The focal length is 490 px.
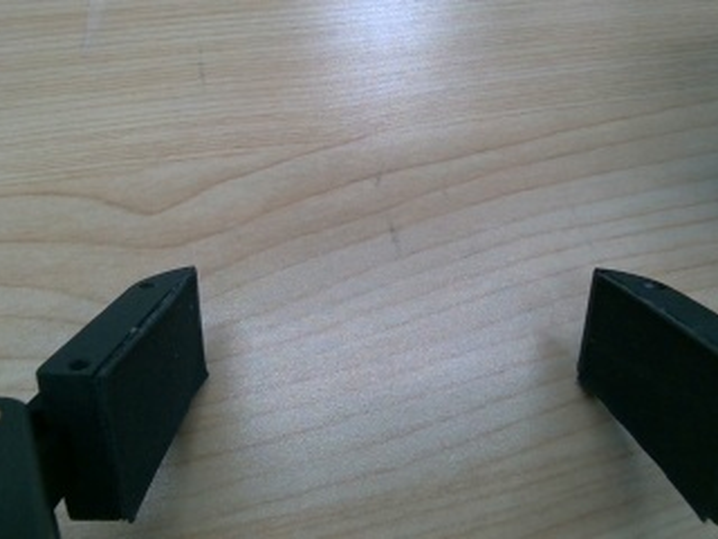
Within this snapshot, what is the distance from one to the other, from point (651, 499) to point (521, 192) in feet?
0.24

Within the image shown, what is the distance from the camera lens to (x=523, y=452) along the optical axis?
3.81 inches

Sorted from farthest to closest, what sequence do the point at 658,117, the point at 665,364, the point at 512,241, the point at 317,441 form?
the point at 658,117 → the point at 512,241 → the point at 317,441 → the point at 665,364

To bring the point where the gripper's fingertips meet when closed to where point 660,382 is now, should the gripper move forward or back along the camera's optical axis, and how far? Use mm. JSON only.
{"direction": "back", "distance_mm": 40}

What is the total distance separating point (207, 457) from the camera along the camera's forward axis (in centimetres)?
9.5

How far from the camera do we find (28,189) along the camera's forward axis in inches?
4.88

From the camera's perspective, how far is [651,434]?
0.08 meters

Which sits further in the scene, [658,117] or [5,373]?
[658,117]

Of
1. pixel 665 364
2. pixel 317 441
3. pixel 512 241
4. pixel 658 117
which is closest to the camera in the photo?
pixel 665 364

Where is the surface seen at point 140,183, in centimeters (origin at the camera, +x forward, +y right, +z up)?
(12.5, -5.7, 2.2)

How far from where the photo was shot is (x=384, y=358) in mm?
105

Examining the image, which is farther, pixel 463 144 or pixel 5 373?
pixel 463 144

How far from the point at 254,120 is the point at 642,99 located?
4.43 inches

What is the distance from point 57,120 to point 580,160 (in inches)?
5.73

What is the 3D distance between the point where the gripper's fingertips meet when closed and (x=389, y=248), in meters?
0.01

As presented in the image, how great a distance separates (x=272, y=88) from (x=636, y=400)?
0.12 metres

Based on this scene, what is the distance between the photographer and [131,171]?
0.13 metres

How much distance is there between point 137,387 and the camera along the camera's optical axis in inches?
2.65

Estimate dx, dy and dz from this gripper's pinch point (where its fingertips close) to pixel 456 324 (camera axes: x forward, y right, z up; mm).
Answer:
(-4, 14, -5)

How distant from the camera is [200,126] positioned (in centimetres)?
13.5

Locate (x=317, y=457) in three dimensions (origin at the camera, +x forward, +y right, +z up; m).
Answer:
(0.096, -0.008, -0.037)

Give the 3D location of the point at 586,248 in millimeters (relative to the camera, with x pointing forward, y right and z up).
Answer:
(119, 55, 5)

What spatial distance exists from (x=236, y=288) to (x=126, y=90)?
7.5 cm

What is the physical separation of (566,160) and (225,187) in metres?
0.09

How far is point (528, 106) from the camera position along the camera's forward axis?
0.460 ft

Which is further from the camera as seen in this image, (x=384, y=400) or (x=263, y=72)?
(x=263, y=72)

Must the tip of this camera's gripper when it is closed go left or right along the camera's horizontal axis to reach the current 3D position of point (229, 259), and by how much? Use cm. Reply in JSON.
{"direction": "left", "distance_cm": 3.8}
